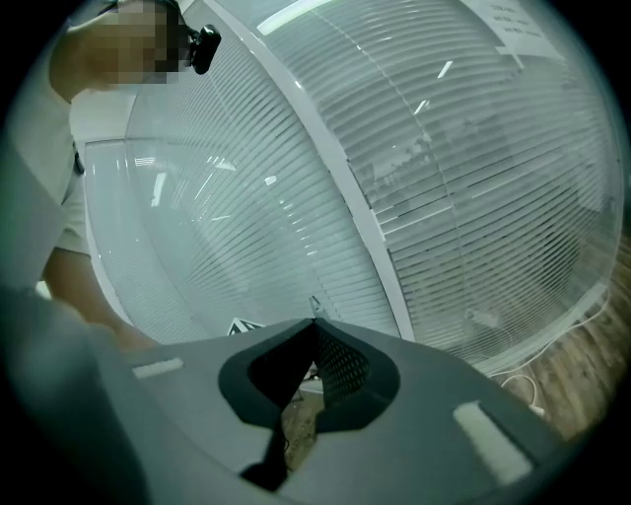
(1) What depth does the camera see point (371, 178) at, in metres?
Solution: Roughly 0.261 m
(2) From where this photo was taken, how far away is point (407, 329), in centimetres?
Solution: Roughly 33.0 cm
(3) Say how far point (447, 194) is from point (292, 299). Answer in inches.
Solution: Roughly 19.3 in
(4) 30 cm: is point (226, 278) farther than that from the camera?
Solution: Yes
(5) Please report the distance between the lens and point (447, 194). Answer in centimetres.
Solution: Roughly 22.2 cm
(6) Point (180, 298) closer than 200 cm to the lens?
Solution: Yes
